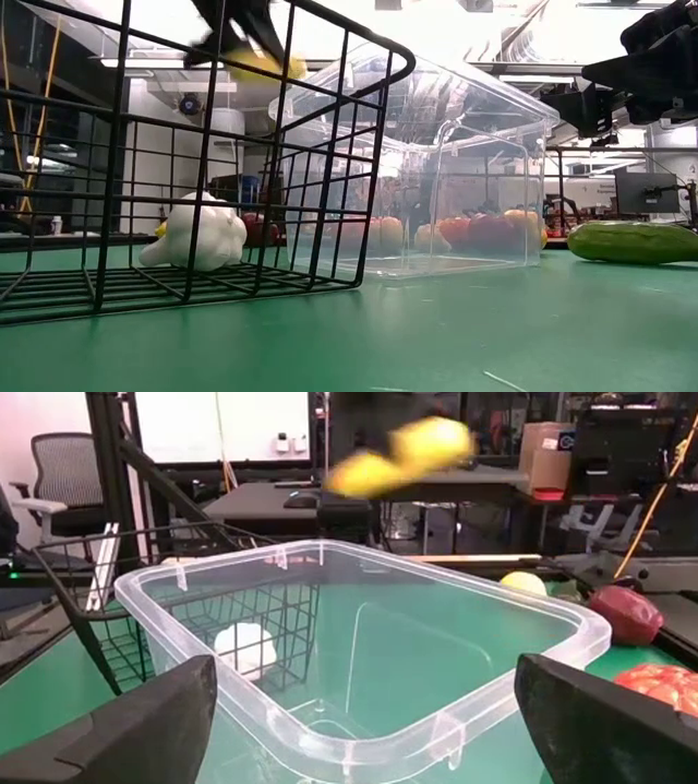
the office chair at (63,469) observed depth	334 cm.
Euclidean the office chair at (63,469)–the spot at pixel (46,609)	334 cm.
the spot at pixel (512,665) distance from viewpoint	26 cm.
